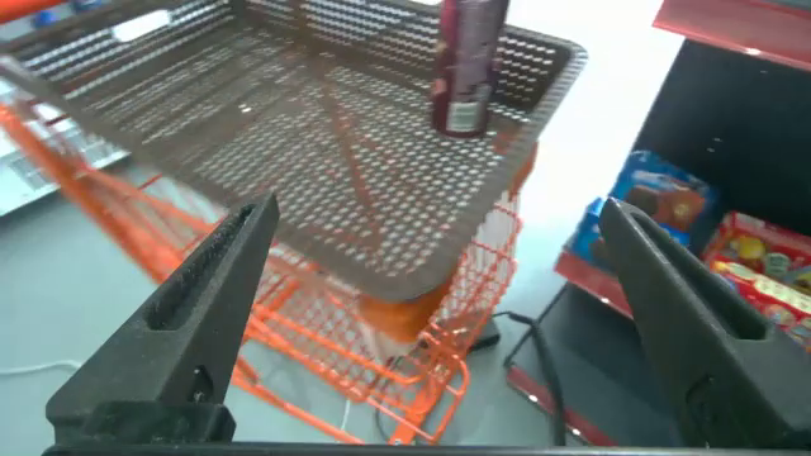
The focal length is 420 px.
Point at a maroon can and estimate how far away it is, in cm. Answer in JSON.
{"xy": [472, 18], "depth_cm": 33.1}
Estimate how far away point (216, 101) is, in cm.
48.1
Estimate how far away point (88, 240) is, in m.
1.345
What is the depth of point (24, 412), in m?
1.026
